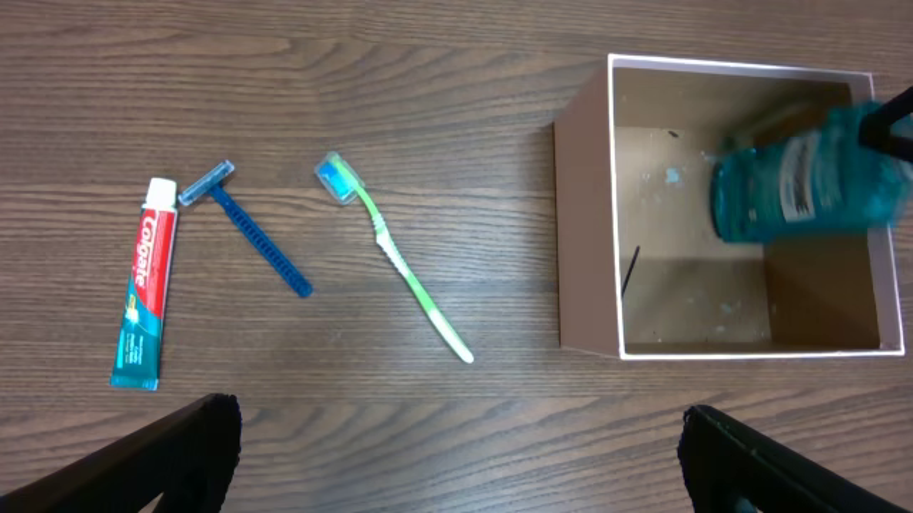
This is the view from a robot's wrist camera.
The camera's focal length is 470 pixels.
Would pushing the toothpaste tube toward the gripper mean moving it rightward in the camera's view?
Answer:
Yes
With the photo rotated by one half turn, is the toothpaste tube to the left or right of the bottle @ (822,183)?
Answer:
Right
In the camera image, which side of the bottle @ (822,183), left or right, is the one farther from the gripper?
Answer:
Right
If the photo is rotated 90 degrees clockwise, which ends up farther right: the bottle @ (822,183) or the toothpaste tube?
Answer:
The bottle
